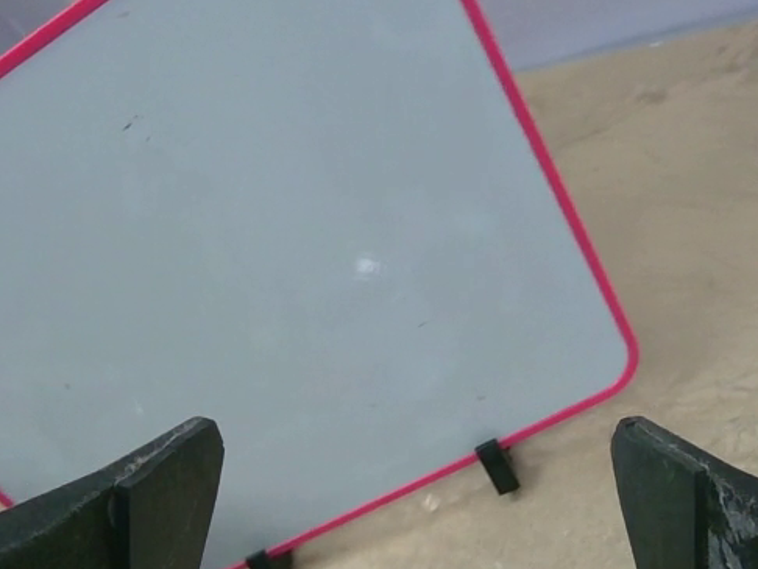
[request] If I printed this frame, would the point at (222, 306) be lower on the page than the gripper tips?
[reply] Nope
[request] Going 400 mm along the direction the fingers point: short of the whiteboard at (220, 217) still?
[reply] Nope
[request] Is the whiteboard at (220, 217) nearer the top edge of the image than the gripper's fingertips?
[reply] Yep
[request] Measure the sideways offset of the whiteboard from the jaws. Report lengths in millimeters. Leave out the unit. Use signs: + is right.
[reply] -90
